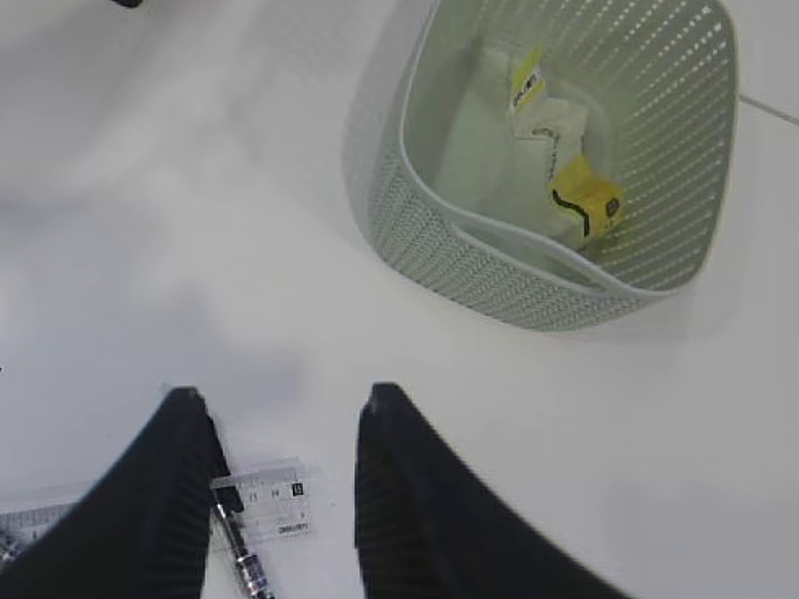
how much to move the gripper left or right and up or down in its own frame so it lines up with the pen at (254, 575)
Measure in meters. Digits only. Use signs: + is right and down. [-0.01, 0.19]
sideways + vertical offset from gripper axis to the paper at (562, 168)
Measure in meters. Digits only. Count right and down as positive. [0.17, 0.08]
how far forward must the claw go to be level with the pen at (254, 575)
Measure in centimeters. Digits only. 15
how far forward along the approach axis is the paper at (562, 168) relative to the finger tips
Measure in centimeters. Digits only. 33
